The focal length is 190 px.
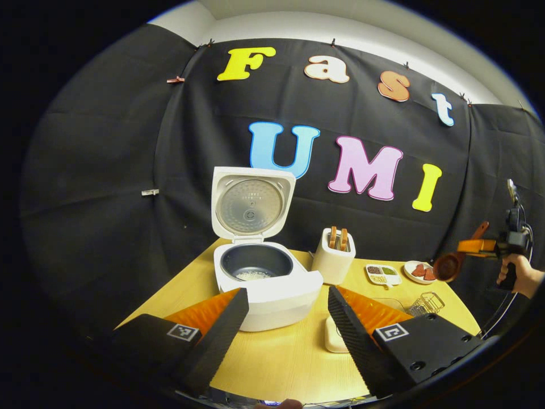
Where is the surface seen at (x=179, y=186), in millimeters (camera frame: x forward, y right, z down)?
(872, -493, -109)

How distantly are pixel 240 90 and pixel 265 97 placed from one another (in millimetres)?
147

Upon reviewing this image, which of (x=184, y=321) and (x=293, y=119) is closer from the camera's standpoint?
(x=184, y=321)

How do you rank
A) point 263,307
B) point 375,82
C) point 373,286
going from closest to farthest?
point 263,307, point 373,286, point 375,82

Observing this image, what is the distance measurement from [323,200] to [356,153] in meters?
0.301

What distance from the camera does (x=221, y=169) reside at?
1.471ft

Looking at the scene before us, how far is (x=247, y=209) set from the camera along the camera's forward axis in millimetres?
526

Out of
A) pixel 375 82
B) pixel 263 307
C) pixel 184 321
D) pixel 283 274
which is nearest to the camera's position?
pixel 184 321

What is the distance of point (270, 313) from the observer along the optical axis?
31.0cm

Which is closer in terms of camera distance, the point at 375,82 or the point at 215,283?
the point at 215,283

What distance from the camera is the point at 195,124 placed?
2.615 feet

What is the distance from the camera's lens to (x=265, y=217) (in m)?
0.564

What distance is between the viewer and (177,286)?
469 mm

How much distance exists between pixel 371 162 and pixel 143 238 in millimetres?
1235

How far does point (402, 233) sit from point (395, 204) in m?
0.199

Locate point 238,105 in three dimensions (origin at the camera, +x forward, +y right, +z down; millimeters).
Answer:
(767, -175, -552)

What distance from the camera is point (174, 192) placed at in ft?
2.872

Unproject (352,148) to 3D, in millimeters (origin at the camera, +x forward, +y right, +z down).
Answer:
(750, 365, -298)

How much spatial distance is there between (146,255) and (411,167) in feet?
4.930

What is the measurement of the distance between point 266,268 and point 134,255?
71.9cm

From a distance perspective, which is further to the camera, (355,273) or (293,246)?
(293,246)

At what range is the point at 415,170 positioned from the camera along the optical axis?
69.9cm

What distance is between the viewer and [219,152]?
83.2 cm
